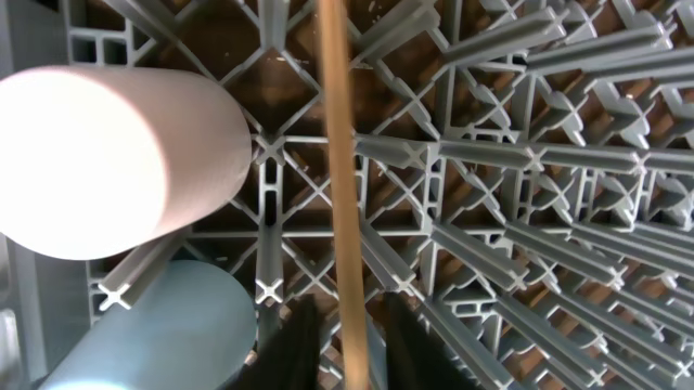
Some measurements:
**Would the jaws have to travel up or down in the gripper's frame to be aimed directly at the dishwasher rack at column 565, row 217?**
In gripper coordinates, the vertical direction toward the dishwasher rack at column 565, row 217 is down.

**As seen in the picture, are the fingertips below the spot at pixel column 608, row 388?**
No.

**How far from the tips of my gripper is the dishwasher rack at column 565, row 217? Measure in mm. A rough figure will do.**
The dishwasher rack at column 565, row 217 is located 213 mm from the end effector's fingertips.

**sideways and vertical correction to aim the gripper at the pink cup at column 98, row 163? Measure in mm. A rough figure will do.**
The horizontal and vertical correction to target the pink cup at column 98, row 163 is 70 mm left and 38 mm up.

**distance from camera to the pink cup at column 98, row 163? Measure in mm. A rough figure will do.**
The pink cup at column 98, row 163 lies at roughly 99 mm from the camera.

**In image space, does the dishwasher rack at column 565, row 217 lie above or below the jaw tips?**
In the camera image, the dishwasher rack at column 565, row 217 is above the jaw tips.

